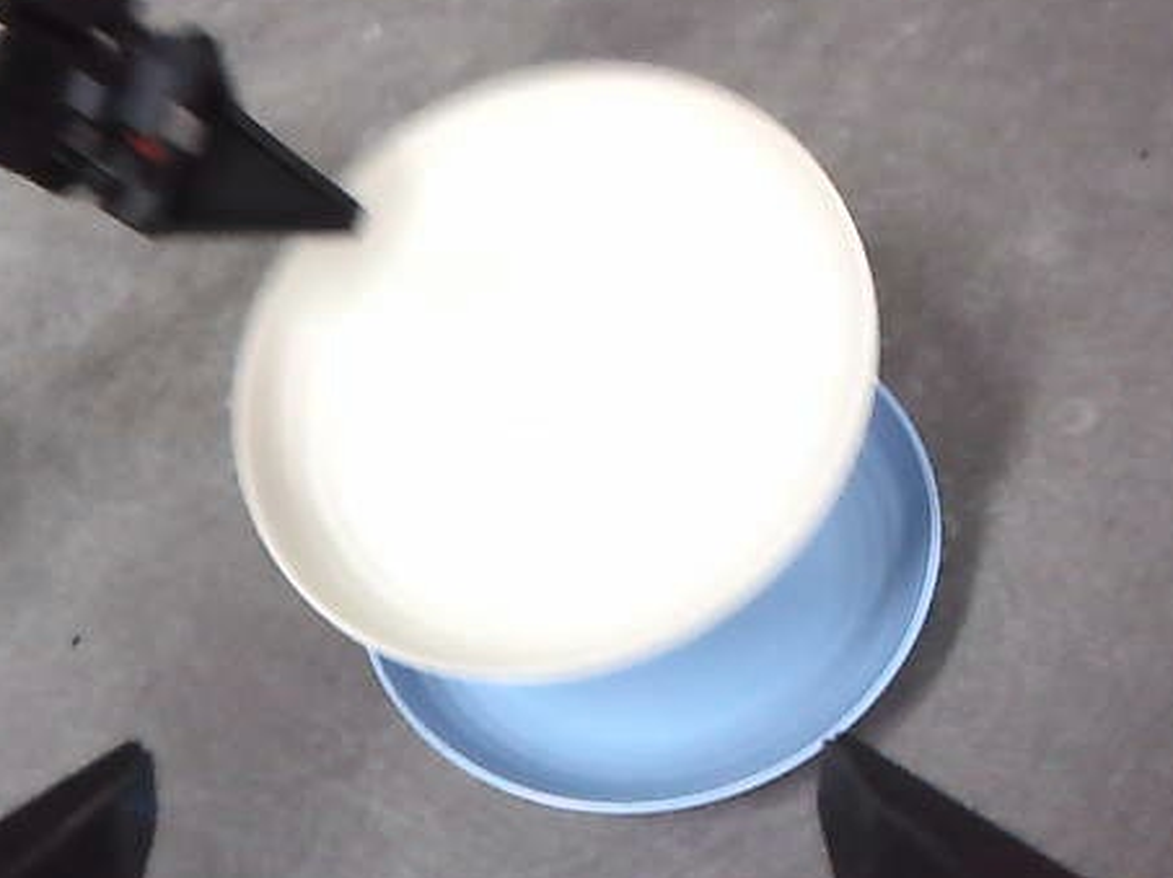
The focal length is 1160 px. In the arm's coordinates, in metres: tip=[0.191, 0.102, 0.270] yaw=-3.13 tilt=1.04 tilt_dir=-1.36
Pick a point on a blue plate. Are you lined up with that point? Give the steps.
Blue plate: pixel (778, 685)
Where the gripper would land if lowered straight down: below the image
Error right in the image: about 0.019 m
Error up in the image: about 0.127 m
Image right, in the arm's axes = (cos(yaw), sin(yaw)) = (cos(-3.13), sin(-3.13)) = (-1.000, -0.012)
Image up, in the arm's axes = (-sin(yaw), cos(yaw)) = (0.012, -1.000)
Move = error right * image right + error up * image up = 0.019 * (-1.000, -0.012) + 0.127 * (0.012, -1.000) = (-0.017, -0.127) m
Target = tip + move = (0.191, 0.102) + (-0.017, -0.127) = (0.174, -0.025) m
Distance to move = sqrt((-0.017)^2 + (-0.127)^2) = 0.128 m
Lined up (within 0.02 m)? 0.128 >= 0.02, so no
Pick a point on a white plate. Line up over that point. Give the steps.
White plate: pixel (558, 374)
Where the gripper would land if lowered straight down: below the image
Error right in the image: about -0.029 m
Error up in the image: about 0.201 m
Image right, in the arm's axes = (cos(yaw), sin(yaw)) = (cos(-3.13), sin(-3.13)) = (-1.000, -0.012)
Image up, in the arm's axes = (-sin(yaw), cos(yaw)) = (0.012, -1.000)
Move = error right * image right + error up * image up = -0.029 * (-1.000, -0.012) + 0.201 * (0.012, -1.000) = (0.031, -0.201) m
Target = tip + move = (0.191, 0.102) + (0.031, -0.201) = (0.222, -0.099) m
Distance to move = sqrt(0.031^2 + (-0.201)^2) = 0.203 m
Already lined up (within 0.02 m)? 0.203 >= 0.02, so no
